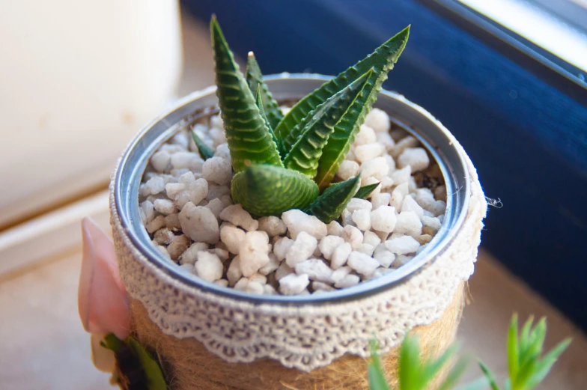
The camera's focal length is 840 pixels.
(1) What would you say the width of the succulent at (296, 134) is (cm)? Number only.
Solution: 5.1
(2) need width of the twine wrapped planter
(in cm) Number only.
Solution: 7.2
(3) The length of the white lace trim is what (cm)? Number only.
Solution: 6.5
